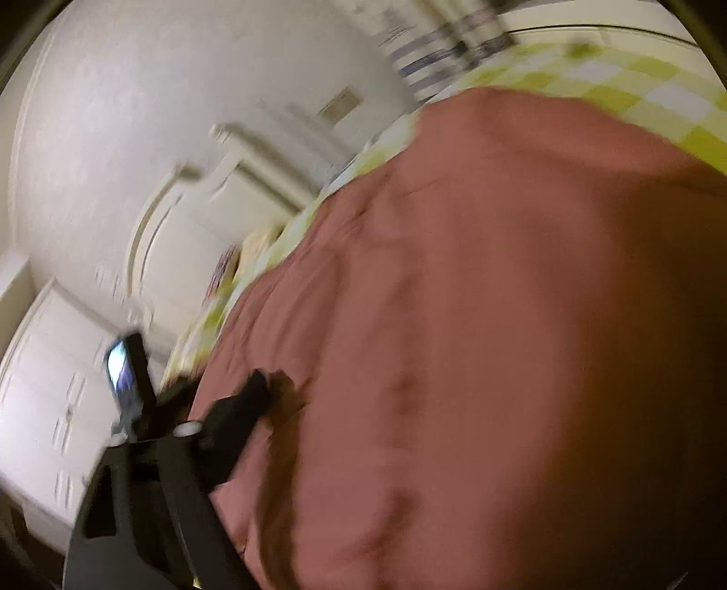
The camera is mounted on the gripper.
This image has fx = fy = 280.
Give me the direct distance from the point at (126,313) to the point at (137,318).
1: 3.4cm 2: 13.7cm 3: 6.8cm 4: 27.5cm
2
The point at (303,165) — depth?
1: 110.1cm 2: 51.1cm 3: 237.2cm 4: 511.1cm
1
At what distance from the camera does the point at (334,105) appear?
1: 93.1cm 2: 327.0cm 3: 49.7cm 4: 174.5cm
1
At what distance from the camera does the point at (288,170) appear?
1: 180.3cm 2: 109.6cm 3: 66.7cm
2
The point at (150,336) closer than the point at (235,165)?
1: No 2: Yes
1
